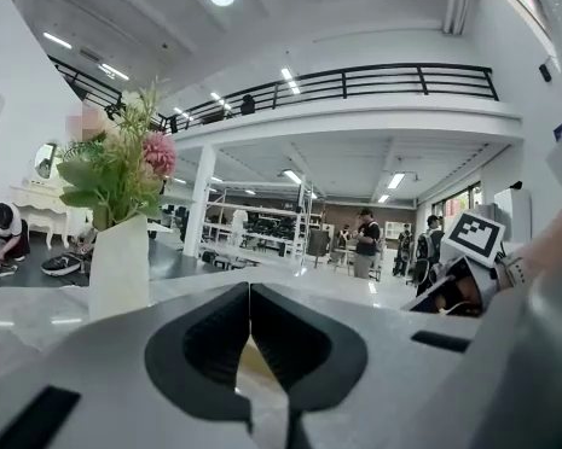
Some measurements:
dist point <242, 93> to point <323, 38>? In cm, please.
214 cm or so.

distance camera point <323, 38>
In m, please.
Close to 2.63 m.

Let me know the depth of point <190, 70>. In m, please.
Roughly 3.84 m from the viewpoint.

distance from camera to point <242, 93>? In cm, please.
It's roughly 311 cm from the lens.

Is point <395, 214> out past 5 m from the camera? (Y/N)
Y.

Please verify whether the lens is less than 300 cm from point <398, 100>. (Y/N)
Y.

